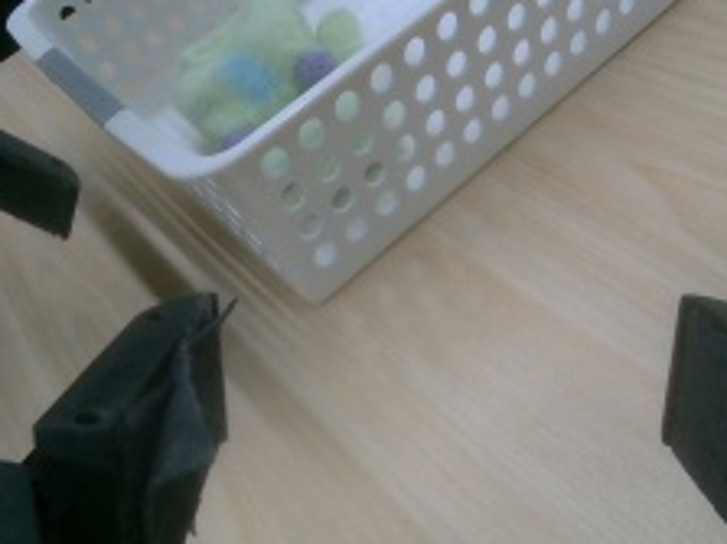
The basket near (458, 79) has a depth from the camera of 25 centimeters.
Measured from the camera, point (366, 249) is 27 centimeters away.
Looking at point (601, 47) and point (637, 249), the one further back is point (601, 47).
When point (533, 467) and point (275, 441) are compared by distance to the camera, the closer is point (533, 467).
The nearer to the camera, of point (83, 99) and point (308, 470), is point (308, 470).
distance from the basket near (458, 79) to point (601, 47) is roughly 8 centimeters
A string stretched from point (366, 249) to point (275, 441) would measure 8 centimeters.
